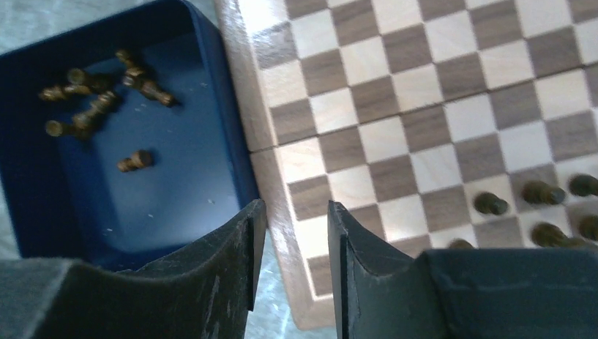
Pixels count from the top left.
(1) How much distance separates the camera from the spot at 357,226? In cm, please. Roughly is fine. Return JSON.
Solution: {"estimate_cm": 11}
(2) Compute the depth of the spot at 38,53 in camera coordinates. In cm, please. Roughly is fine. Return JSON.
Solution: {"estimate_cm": 25}
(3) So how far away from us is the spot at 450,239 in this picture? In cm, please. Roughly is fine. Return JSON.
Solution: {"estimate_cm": 22}
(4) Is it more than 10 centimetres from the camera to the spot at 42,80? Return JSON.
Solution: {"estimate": true}
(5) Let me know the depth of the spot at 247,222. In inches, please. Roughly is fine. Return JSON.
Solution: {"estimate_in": 5}
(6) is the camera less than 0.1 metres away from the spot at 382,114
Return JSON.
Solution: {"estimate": false}
